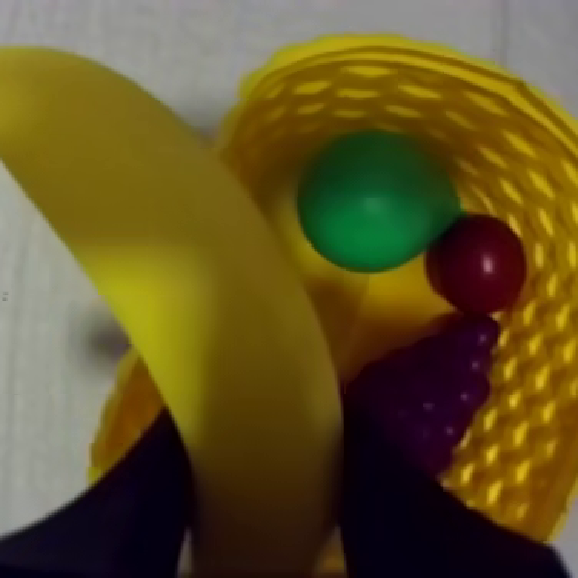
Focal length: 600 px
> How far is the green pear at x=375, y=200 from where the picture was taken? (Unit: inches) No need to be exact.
9 inches
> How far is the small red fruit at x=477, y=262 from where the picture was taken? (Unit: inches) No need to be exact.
10 inches
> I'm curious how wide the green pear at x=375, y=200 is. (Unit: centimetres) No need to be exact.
7 centimetres
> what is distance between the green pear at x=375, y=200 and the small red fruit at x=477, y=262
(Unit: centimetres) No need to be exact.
6 centimetres
